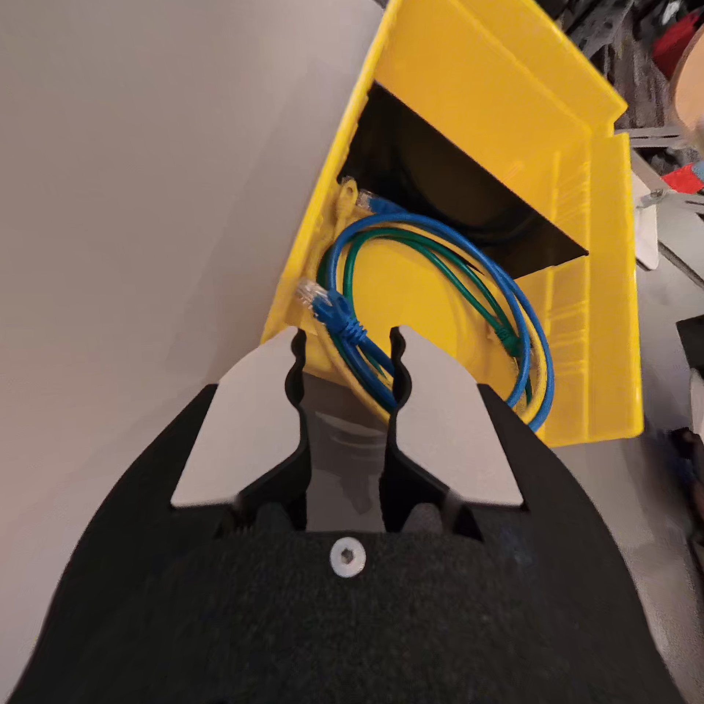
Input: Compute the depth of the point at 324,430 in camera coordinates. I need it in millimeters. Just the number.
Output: 198
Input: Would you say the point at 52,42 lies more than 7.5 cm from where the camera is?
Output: Yes
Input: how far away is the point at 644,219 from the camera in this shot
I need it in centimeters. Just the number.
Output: 46.0
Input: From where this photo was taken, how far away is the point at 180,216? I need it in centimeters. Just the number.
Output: 18.5
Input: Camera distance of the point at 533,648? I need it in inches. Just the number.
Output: 1.6
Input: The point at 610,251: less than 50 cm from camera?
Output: Yes
